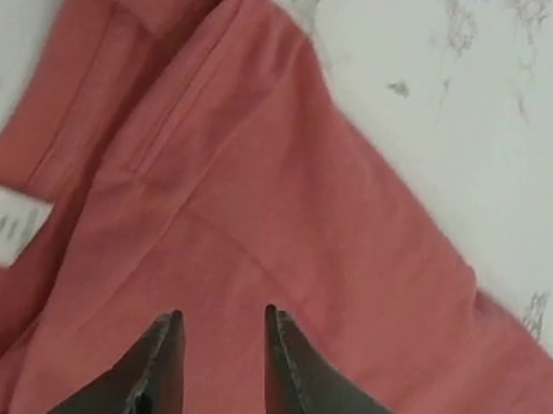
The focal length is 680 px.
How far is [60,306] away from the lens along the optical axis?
231mm

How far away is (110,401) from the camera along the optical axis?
93 mm

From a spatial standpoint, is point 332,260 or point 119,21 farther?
point 332,260

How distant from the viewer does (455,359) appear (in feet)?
1.130

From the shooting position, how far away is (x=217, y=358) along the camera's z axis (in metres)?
0.284

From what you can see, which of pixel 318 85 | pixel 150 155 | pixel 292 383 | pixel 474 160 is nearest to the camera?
pixel 292 383

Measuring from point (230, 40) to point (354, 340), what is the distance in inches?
5.77

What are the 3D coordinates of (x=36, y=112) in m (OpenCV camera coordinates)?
(-0.087, -0.034, 0.239)

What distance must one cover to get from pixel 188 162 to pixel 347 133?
7.2 cm

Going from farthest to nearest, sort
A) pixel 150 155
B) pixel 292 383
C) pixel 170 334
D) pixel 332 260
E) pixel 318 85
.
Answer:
pixel 332 260 > pixel 318 85 > pixel 150 155 > pixel 170 334 > pixel 292 383

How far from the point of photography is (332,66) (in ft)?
0.968

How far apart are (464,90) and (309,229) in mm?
106

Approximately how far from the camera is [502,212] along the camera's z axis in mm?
354

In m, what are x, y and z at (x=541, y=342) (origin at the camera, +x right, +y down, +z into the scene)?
(0.148, 0.076, 0.383)

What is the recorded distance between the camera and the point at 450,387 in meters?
0.349

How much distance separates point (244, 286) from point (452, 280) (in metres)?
0.103

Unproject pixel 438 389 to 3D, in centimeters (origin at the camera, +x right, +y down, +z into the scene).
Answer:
(8.2, 9.3, 34.4)

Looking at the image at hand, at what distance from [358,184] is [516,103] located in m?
0.107

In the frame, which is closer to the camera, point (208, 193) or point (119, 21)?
point (119, 21)

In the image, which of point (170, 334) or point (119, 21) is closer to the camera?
point (170, 334)

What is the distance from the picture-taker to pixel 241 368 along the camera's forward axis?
0.290 metres

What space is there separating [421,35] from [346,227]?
0.095 meters

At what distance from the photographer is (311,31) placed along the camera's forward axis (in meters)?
0.288
